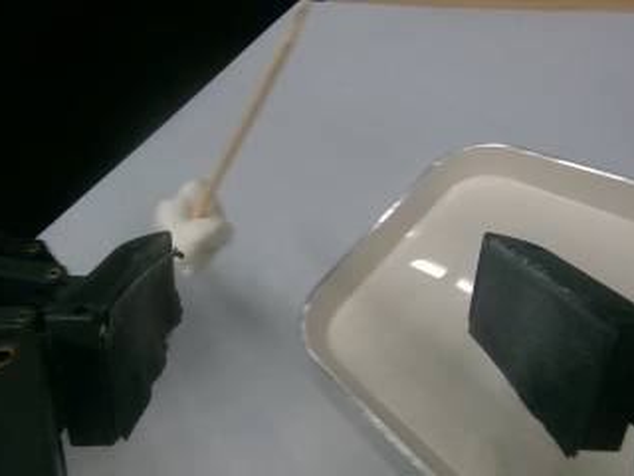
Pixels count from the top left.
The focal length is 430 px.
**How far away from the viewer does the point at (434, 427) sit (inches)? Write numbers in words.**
Seven inches.

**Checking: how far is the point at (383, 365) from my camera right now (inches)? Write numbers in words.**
Eight inches.

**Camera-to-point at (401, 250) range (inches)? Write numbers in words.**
Nine inches.

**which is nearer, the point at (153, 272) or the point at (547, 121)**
The point at (153, 272).

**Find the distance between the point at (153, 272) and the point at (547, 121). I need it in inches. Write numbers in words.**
Ten inches.

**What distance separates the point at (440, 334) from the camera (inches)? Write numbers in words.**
Eight inches.

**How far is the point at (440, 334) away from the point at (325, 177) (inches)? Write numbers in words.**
Five inches.

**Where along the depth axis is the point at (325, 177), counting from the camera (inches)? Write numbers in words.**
Twelve inches.

